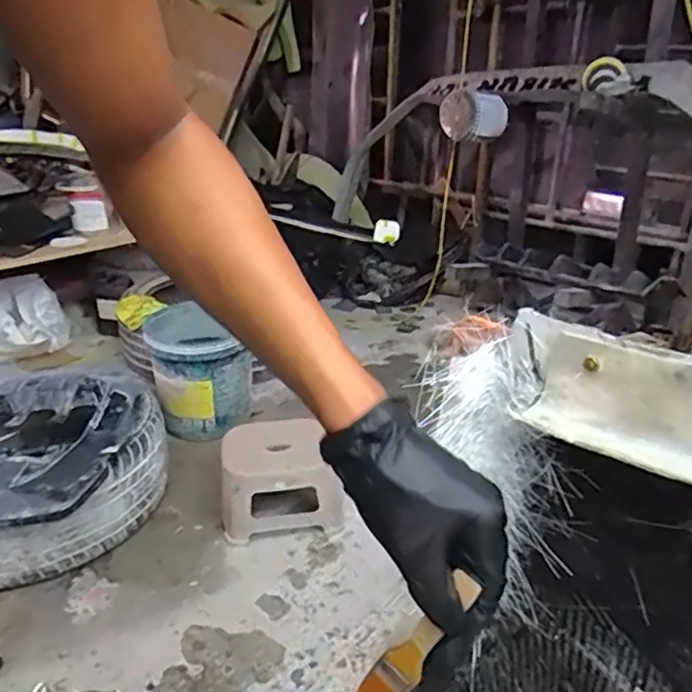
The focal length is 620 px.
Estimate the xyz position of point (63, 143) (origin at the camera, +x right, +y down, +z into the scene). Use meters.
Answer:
(-1.076, -0.769, 2.368)

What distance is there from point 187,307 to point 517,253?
4.020ft

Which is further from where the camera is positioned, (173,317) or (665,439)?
(173,317)

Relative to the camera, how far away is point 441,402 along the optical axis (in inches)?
17.44

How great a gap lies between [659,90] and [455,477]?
1833 mm

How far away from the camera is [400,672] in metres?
0.40

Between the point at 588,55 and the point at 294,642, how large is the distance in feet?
7.00

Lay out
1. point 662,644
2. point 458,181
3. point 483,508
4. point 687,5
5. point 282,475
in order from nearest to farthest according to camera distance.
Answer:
1. point 483,508
2. point 662,644
3. point 282,475
4. point 687,5
5. point 458,181

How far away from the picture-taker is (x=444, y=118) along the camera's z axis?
6.751 ft

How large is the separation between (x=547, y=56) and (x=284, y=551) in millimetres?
2083

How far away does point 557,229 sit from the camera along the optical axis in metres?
2.53

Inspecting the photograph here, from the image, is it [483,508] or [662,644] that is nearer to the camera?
[483,508]

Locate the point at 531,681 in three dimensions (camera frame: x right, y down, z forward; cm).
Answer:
(12.9, 23.4, 43.5)

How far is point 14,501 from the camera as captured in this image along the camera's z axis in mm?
1152

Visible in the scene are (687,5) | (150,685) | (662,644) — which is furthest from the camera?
(687,5)

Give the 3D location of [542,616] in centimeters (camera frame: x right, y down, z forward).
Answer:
(13.9, 19.1, 44.0)

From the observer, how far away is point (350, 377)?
1.199ft

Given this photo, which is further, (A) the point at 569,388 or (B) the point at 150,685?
(B) the point at 150,685

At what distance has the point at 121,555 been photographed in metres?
1.34

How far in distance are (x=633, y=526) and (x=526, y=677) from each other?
0.14m

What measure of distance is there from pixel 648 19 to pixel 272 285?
206.8cm

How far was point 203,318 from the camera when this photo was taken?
1.83 m

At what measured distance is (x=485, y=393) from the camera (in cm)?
45.0
